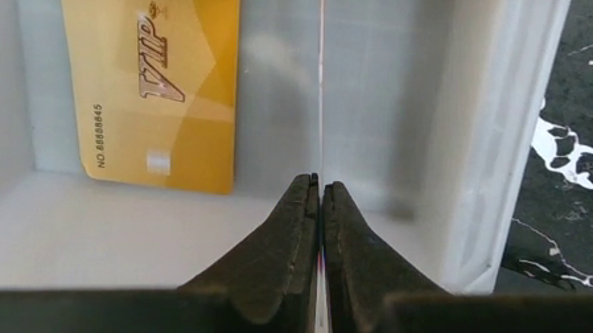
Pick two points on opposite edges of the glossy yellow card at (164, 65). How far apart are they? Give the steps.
Actual size: about 5.6 cm
Edge pixels: (72, 62), (236, 68)
Apparent size = sqrt((236 - 72)^2 + (68 - 62)^2) = 164 px
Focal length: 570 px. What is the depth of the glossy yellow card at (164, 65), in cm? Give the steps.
Distance = focal length * actual size / apparent size = 570 * 5.6 / 164 = 19.5 cm
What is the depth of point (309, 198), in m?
0.12
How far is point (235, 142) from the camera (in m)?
0.20
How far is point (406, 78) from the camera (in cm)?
19.1
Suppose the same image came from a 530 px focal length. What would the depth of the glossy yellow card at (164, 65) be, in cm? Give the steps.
Distance = focal length * actual size / apparent size = 530 * 5.6 / 164 = 18.1 cm
